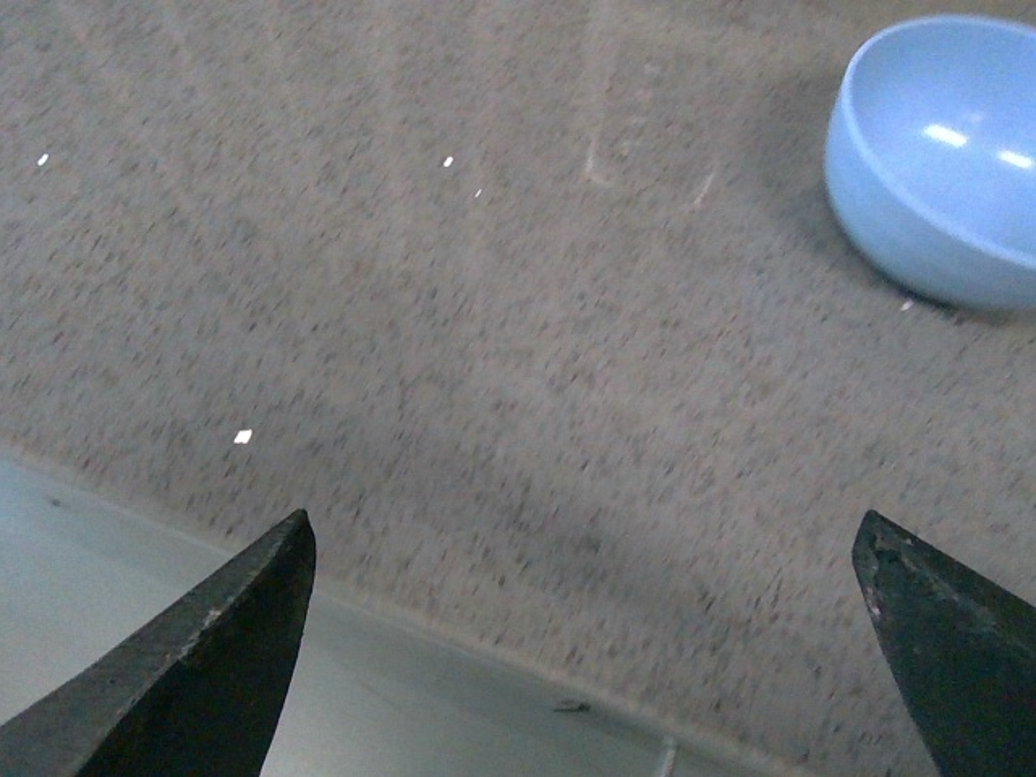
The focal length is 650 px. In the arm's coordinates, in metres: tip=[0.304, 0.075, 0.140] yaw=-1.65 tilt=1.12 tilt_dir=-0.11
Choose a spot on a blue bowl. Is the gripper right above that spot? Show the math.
Blue bowl: pixel (929, 162)
Where the gripper would land: (516, 680)
Gap right in the image: about 0.191 m
Gap up in the image: about 0.224 m
Image right, in the arm's axes = (cos(yaw), sin(yaw)) = (cos(-1.65), sin(-1.65)) = (-0.079, -0.997)
Image up, in the arm's axes = (-sin(yaw), cos(yaw)) = (0.997, -0.079)
Move = gap right * image right + gap up * image up = 0.191 * (-0.079, -0.997) + 0.224 * (0.997, -0.079) = (0.208, -0.208) m
New position = tip + move = (0.304, 0.075) + (0.208, -0.208) = (0.512, -0.133) m
Distance to move = sqrt(0.208^2 + (-0.208)^2) = 0.294 m
Lined up (within 0.02 m)? 0.294 >= 0.02, so no
